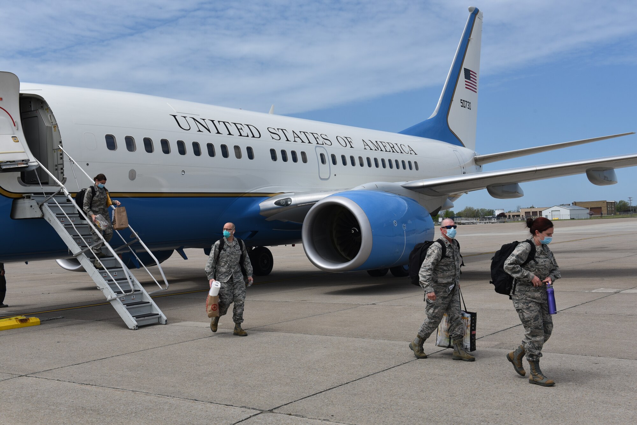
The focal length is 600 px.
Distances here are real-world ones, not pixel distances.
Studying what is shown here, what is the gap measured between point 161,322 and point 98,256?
5.25 ft

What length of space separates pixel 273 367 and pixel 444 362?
1685 millimetres

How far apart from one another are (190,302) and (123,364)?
197 inches

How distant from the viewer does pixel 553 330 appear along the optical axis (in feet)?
23.4

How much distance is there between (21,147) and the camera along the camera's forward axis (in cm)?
874

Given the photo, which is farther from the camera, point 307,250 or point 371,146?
point 371,146

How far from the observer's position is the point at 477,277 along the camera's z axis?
13.7 meters

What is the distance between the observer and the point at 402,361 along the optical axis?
600cm

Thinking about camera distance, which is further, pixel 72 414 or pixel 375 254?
pixel 375 254

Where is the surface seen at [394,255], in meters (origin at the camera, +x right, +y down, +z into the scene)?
(1.44, 0.82, 11.48)

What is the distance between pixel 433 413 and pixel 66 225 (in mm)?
6880

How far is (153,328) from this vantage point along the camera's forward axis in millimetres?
8398

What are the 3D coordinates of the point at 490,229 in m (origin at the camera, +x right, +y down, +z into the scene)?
(14.60, 1.46, 51.16)

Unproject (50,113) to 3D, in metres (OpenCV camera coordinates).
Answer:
(-4.28, -1.58, 9.64)

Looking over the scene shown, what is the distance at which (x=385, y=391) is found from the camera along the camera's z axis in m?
5.01

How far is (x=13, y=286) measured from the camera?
1575 cm

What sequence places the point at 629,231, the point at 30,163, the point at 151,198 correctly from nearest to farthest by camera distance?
the point at 30,163 < the point at 151,198 < the point at 629,231

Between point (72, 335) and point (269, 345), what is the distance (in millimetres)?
2851

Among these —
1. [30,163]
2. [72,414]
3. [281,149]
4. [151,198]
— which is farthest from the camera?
[281,149]

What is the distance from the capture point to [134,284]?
30.2ft

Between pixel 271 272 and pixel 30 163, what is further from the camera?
pixel 271 272

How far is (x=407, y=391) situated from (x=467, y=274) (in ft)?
32.2

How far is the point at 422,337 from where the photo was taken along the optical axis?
6.07 meters
